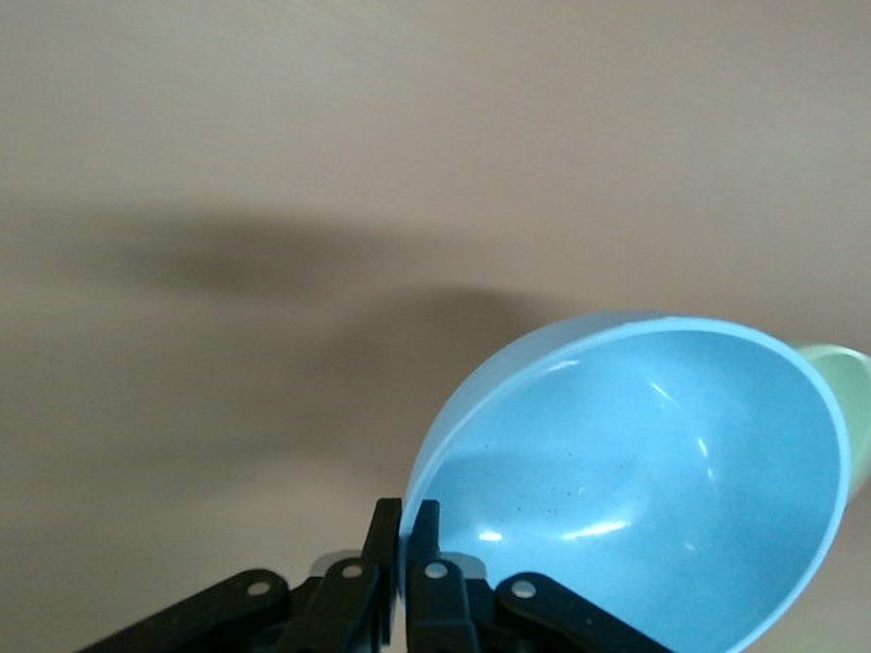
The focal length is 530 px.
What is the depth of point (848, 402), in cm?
31.4
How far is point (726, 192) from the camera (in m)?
0.272
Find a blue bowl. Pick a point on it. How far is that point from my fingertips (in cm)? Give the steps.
Where the fingertips would meet: at (406, 531), depth ≈ 16.4 cm
Blue bowl: at (651, 461), depth ≈ 18.8 cm
Ahead = object depth − fingertip depth = 18.8 − 16.4 = 2.4 cm
Right of the fingertips ≈ 8.6 cm
Down from the fingertips ≈ -1.6 cm
Distance = √(ahead² + right² + down²) = √(2.4² + 8.6² + (-1.6)²) = 9.1 cm
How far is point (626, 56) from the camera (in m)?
0.231
